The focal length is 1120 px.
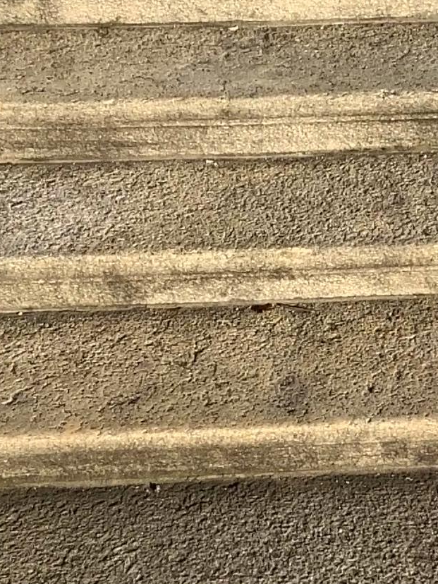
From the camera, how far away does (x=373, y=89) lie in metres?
2.16

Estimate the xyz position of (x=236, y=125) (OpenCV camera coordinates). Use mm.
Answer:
(33, -312, 2140)

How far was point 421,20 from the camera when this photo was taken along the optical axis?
2.30 m

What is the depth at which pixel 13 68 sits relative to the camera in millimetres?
2215

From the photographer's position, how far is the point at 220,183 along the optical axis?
2.10 metres

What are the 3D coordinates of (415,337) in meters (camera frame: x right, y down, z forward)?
(0.34, 0.08, 1.93)

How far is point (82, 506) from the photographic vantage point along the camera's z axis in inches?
70.7

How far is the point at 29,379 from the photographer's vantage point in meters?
1.84

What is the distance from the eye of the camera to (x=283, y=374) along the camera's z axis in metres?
1.85

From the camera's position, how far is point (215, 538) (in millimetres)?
1725

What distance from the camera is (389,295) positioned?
1.99 metres

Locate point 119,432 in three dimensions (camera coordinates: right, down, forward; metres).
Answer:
(-0.16, 0.22, 1.76)
